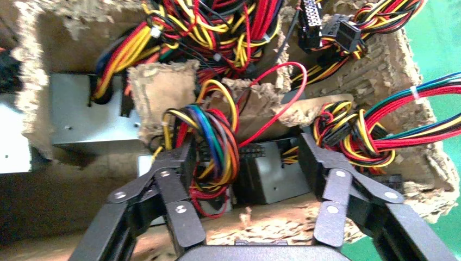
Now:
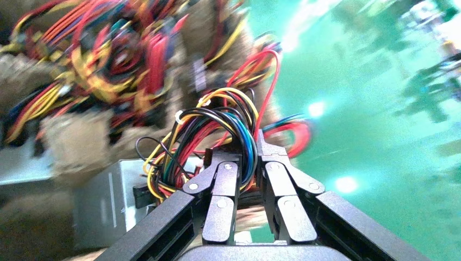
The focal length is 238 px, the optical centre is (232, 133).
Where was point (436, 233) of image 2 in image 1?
out of view
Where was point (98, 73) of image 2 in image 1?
[195, 10]
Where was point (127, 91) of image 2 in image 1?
[227, 34]
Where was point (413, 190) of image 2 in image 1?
out of view
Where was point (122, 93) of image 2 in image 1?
[221, 38]
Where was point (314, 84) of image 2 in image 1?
hidden
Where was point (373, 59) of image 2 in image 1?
out of view
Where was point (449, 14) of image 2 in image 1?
out of view
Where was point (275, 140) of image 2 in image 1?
[413, 108]
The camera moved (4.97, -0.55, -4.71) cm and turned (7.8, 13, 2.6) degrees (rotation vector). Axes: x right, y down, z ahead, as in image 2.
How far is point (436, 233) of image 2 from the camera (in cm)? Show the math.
Same point in image 1: out of view, so can't triangulate
Estimated depth ≈ 228.2 cm
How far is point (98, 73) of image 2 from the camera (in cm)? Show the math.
Same point in image 1: (195, 10)
Lens distortion: small
With the camera's turn undone = (195, 10) rotated by (-7.8, -13, -2.6) degrees = (136, 45)
Disparity in x = 136 - 98 = 38 px
Pixels from centre = 136 - 232 = -96 px
Depth = (focal length · move right - pixels from centre · move ahead) / disparity = (238 · 4.97 - (-96) · (-4.71)) / 38 = (1182.86 - 452.16) / 38 = 730.7 / 38 = 19.2 cm
